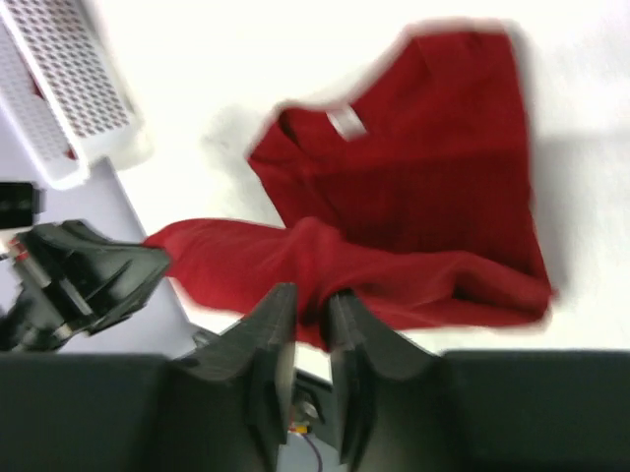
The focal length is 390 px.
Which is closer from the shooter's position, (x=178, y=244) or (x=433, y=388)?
(x=433, y=388)

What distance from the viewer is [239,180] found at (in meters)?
0.456

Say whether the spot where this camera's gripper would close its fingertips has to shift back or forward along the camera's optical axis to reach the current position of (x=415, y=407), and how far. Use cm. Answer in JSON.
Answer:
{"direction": "back", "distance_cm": 11.3}

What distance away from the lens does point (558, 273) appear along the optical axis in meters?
0.254

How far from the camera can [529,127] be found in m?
0.226

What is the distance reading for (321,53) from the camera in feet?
0.982

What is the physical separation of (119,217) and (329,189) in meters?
0.586

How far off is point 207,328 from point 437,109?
2.212 ft

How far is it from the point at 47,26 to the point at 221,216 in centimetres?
31.5

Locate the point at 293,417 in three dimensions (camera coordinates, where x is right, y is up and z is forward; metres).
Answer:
(-0.032, -0.309, 0.651)

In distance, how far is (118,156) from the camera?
681 millimetres

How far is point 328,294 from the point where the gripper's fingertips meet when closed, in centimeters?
2.2

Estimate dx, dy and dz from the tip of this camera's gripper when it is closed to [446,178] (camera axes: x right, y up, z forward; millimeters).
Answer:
(96, 58, 120)

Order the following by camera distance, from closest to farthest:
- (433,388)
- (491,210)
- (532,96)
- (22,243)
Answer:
(433,388)
(532,96)
(491,210)
(22,243)

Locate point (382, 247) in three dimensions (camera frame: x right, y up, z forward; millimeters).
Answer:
(59, -11, 327)

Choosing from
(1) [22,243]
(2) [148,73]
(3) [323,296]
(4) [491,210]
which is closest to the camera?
(3) [323,296]

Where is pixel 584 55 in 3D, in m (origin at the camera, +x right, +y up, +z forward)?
(0.138, 0.091, 0.195)

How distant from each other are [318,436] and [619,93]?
63.5 cm

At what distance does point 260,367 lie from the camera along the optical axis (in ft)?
0.215

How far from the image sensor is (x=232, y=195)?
481 millimetres

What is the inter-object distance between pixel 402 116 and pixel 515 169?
0.082 meters

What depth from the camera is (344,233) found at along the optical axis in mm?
348

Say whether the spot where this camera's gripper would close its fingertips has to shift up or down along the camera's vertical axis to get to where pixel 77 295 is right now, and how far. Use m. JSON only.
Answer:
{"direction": "down", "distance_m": 0.030}

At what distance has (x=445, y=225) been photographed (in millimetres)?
284

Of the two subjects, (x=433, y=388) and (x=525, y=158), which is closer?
(x=433, y=388)

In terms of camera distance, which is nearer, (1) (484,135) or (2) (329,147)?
(1) (484,135)

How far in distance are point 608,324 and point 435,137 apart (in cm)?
16.5
